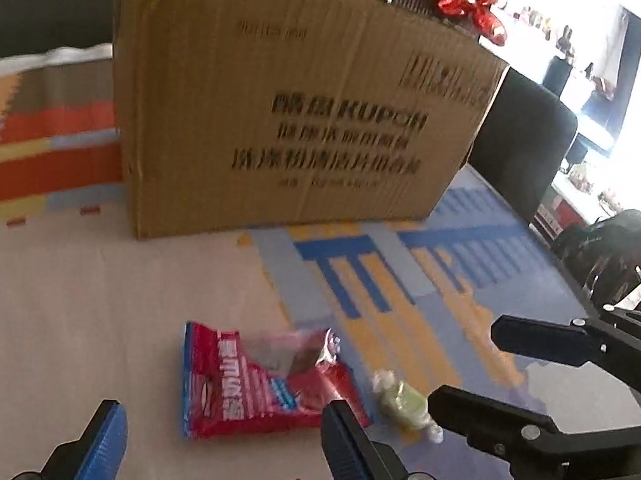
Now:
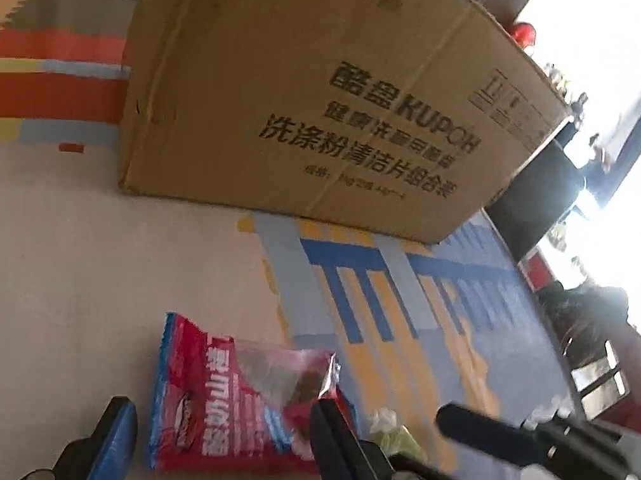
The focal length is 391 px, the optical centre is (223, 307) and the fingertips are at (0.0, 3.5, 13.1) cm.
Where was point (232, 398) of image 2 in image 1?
[242, 375]
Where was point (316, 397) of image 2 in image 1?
[315, 368]
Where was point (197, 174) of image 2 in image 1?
[192, 210]
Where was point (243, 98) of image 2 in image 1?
[208, 144]
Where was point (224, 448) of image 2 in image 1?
[241, 412]
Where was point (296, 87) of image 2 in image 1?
[247, 122]
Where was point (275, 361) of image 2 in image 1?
[278, 344]
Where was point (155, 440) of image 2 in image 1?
[187, 415]
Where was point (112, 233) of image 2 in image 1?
[133, 271]
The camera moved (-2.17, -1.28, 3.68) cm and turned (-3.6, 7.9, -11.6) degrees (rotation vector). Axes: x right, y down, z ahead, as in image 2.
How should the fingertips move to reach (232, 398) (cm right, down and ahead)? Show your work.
Same point in image 1: (242, 375)
Lens distortion: small
Corrected for the turn = (242, 375) rotated by (3.6, -7.9, 11.6) degrees = (177, 347)
Disparity in x = 177 − 232 = -55 px
Pixels from centre = 177 − 223 = -46 px
Depth = (focal length × move right − pixels from centre × move ahead) / disparity = (391 × (-2.17) − (-46) × 3.68) / (-55) = (-848.47 − (-169.28)) / (-55) = -679.19 / (-55) = 12.3 cm
Right of the camera = (x − centre x) × depth / focal length = (232 − 223) × 12.3 / 391 = 0.3 cm
Down from the camera = (y − centre y) × depth / focal length = (398 − 307) × 12.3 / 391 = 2.9 cm
Offset = (right, down, depth) − fingertips = (0.3, 2.9, 12.3) − (0.0, 3.5, 13.1) = (0.3, -0.6, -0.8) cm
Between the fingers? yes
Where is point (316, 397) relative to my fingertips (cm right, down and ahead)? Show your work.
Same point in image 1: (315, 368)
Lens distortion: small
Corrected for the turn = (315, 368) rotated by (3.6, -7.9, 11.6) degrees = (248, 354)
Disparity in x = 248 − 316 = -68 px
Pixels from centre = 248 − 223 = 25 px
Depth = (focal length × move right − pixels from centre × move ahead) / disparity = (391 × (-2.17) − 25 × 3.68) / (-68) = (-848.47 − 92) / (-68) = -940.47 / (-68) = 13.8 cm
Right of the camera ≈ 3.4 cm
Down from the camera ≈ 3.3 cm
Offset = (right, down, depth) − fingertips = (3.4, 3.3, 13.8) − (0.0, 3.5, 13.1) = (3.4, -0.2, 0.7) cm
Between the fingers? maybe
